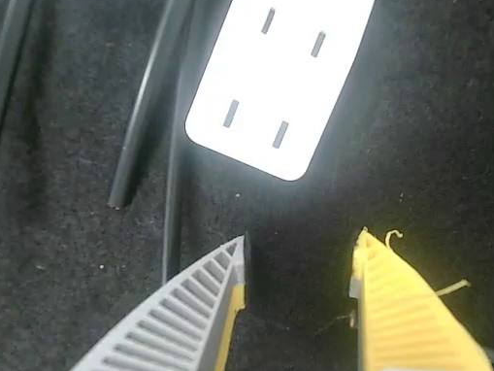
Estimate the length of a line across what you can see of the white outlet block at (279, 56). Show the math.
Physical span ~ 2.9 cm
Endpoints: (220, 32), (343, 82)
Span in pixels = sqrt((343 - 220)**2 + (82 - 32)**2) = 133 px
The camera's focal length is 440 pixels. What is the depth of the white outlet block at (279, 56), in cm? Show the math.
Distance = focal length * physical span / span in pixels = 440 * 2.9 / 133 = 9.6 cm
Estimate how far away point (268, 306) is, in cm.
13.1
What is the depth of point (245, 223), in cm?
12.7
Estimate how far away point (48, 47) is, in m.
0.117
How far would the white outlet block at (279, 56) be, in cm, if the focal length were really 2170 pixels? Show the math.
Distance = focal length * physical span / span in pixels = 2170 * 2.9 / 133 = 47.3 cm
